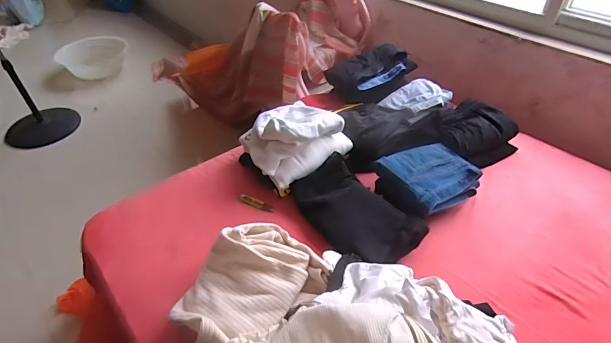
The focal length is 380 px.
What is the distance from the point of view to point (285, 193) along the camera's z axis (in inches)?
44.94

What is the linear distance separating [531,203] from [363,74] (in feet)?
2.236

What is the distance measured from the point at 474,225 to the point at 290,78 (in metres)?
0.981

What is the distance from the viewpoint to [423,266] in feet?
3.069

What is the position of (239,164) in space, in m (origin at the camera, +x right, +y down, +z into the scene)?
(-0.219, -0.023, 1.267)

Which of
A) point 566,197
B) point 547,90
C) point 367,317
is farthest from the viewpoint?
point 547,90

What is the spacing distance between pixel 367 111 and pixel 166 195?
0.715 meters

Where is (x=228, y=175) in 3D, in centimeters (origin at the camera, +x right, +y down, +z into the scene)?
(-24.9, 1.2, 124.3)

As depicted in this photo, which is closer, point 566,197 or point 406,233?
point 406,233

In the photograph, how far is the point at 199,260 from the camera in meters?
1.028

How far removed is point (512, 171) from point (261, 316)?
2.932ft

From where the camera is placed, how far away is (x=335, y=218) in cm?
101.6

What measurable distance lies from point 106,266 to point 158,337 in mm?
258

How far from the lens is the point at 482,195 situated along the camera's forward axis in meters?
1.124

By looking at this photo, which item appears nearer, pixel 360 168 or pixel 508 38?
pixel 360 168

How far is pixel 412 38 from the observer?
1.700m

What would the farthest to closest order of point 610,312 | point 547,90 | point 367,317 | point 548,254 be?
point 547,90
point 548,254
point 610,312
point 367,317

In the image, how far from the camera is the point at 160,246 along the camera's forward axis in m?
1.058

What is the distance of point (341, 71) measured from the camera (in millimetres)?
1431

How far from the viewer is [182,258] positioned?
3.387 feet

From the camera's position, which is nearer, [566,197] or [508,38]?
[566,197]

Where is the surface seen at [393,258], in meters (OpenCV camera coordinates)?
(0.210, 0.208, 0.919)

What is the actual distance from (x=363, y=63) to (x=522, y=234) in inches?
31.38
